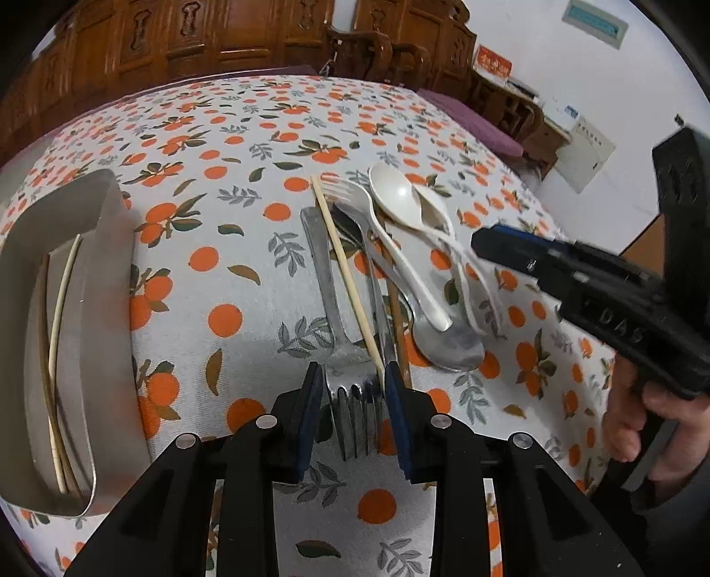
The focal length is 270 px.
The spot at pixel (302, 298) is how far from the camera?
=> 16.5 cm
Which is further into the scene, the spot at pixel (267, 202) or the spot at pixel (415, 114)?
=> the spot at pixel (415, 114)
Depth comparison between the spot at pixel (243, 88) and the spot at pixel (463, 337): which is farther?
=> the spot at pixel (243, 88)
